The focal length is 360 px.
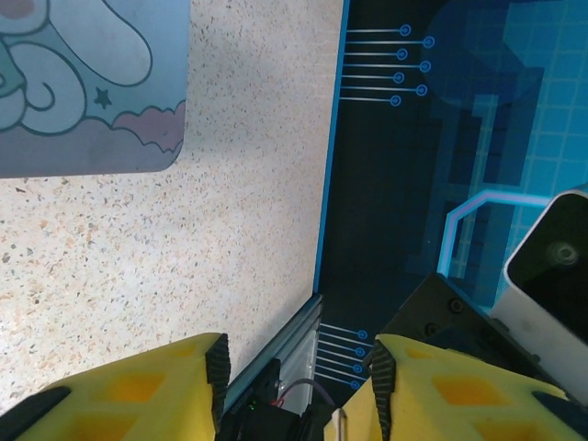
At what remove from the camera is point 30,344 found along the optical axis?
0.171m

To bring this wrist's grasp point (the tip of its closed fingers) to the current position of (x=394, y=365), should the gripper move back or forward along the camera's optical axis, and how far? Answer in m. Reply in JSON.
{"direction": "back", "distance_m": 0.019}

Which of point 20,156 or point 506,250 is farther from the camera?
point 506,250

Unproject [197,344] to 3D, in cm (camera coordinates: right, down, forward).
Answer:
(-2.2, 2.8, 8.2)

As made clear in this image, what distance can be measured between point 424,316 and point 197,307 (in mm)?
206

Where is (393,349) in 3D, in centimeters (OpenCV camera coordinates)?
(2.2, 2.9, 7.9)

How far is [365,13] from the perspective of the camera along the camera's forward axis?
23.61 inches

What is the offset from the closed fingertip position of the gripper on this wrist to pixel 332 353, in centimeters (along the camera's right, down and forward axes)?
(7.5, 23.2, 61.9)

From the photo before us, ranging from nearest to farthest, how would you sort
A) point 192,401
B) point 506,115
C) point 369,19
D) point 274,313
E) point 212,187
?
point 192,401 → point 212,187 → point 274,313 → point 506,115 → point 369,19

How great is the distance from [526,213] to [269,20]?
0.481m

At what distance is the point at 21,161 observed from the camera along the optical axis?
85 mm

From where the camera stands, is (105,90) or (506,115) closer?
(105,90)

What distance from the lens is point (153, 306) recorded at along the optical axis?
9.86 inches

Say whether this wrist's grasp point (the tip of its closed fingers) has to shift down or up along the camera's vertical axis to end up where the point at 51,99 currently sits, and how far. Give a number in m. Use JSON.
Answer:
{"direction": "up", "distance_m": 0.065}

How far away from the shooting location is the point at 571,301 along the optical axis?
12.0cm

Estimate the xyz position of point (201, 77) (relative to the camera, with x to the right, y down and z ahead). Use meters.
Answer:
(-0.067, -0.104, 0.260)

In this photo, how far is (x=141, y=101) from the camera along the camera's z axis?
11.7 cm

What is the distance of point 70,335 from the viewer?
0.191 metres

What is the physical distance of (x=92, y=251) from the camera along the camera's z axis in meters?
0.196

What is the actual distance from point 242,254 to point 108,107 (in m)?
0.267

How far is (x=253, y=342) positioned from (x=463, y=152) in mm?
439

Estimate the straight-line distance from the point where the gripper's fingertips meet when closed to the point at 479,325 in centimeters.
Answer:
8.6

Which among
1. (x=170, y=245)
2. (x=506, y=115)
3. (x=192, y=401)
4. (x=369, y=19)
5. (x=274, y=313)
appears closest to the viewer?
(x=192, y=401)

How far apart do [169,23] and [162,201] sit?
0.140 meters

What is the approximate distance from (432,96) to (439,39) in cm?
8.8

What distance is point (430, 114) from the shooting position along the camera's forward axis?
0.586 meters

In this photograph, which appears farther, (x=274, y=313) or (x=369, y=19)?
(x=369, y=19)
